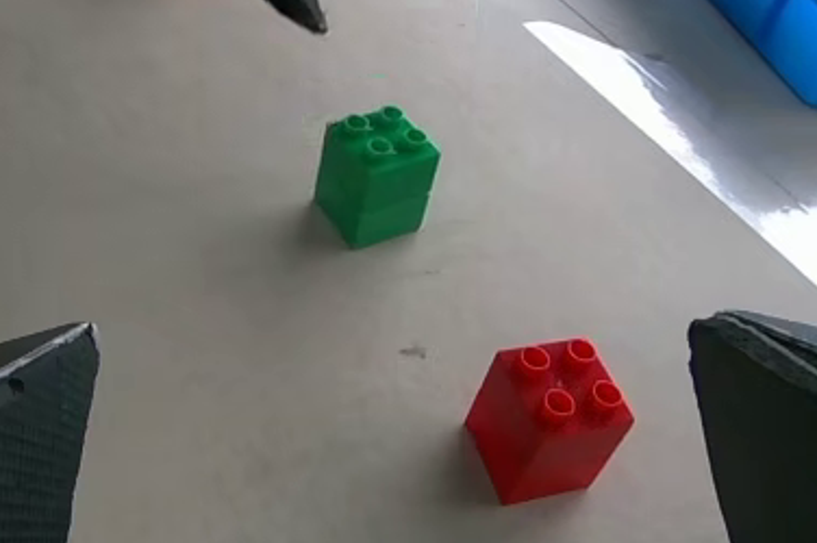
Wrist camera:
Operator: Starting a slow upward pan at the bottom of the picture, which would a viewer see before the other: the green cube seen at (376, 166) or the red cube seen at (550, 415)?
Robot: The red cube
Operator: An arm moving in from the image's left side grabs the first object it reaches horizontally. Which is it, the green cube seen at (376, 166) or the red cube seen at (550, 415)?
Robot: The green cube
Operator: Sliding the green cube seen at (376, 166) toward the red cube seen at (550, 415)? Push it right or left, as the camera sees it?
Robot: Right
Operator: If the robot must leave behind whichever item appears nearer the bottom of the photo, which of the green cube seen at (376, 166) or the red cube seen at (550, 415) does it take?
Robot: The green cube
